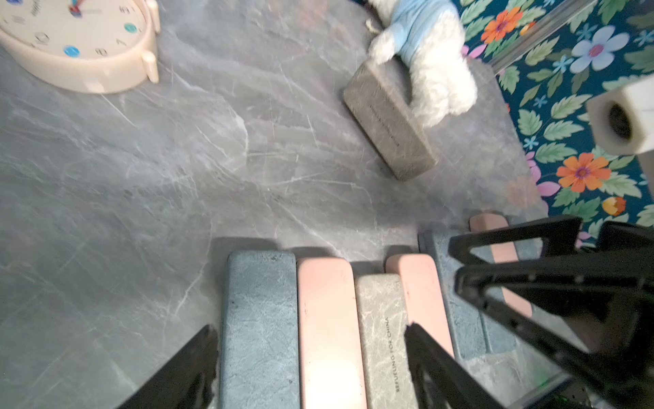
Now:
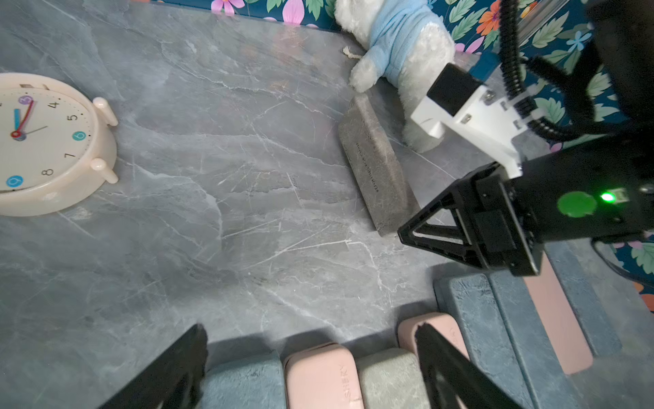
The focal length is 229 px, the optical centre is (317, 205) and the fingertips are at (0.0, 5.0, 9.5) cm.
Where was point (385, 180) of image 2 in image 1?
[407, 135]
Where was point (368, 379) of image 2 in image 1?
[362, 284]
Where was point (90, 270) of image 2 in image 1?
[130, 152]
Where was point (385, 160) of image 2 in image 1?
[406, 119]
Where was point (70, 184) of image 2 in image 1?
[121, 68]
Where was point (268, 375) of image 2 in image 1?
[284, 262]
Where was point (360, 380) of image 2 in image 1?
[355, 284]
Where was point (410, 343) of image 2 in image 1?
[397, 268]
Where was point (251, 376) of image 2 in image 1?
[271, 259]
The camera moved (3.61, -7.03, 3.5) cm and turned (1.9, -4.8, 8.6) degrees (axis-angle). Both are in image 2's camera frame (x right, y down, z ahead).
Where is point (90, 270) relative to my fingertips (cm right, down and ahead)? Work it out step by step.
Match in image 1: (130, 152)
Lens distortion: small, but non-square pixels can throw off triangulation
Estimated depth: about 21.0 cm
Right of the camera: about -20.8 cm
Down from the camera: about 5.6 cm
Offset = (right, down, depth) - fingertips = (-20.8, 5.6, 21.0) - (0.0, 5.0, 9.5) = (-20.8, 0.6, 11.5) cm
Would closing now pinch that exact spot? no
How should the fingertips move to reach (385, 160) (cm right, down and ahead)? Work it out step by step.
Match in image 1: (406, 119)
Lens distortion: small
Without the rotation = (406, 119) rotated by (-1.9, 4.8, -8.6) degrees = (414, 111)
Parallax in y = 111 - 160 = -49 px
Pixels from centre = 111 - 205 = -94 px
Depth = (focal length * move down - pixels from centre * move ahead) / parallax = (229 * (-7.03) - (-94) * 3.5) / (-49) = (-1609.87 - (-329)) / (-49) = -1280.87 / (-49) = 26.1 cm
Right of the camera: about 7.8 cm
Down from the camera: about -4.8 cm
Offset = (right, down, depth) - fingertips = (7.8, -4.8, 26.1) - (0.0, 5.0, 9.5) = (7.8, -9.8, 16.6) cm
Would closing now pinch that exact spot? no
